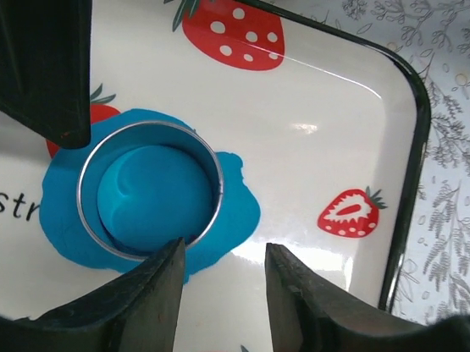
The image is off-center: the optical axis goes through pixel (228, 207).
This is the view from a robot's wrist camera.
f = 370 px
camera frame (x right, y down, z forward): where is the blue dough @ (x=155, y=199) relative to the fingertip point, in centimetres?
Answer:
(-4.0, -2.3, 6.2)
